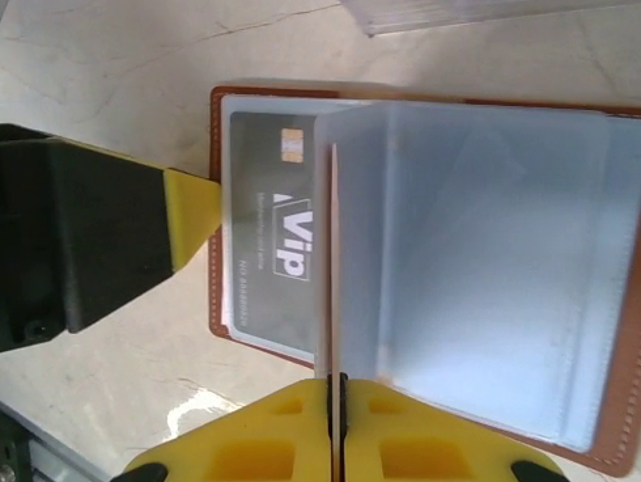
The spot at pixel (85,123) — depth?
0.247 m

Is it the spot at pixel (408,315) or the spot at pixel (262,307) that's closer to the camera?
the spot at pixel (408,315)

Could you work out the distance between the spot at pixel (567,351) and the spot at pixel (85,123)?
0.228 m

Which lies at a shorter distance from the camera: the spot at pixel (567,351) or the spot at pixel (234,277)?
the spot at pixel (567,351)

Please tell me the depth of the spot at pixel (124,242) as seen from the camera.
0.163 m

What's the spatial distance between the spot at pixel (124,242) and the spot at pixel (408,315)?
0.093 m

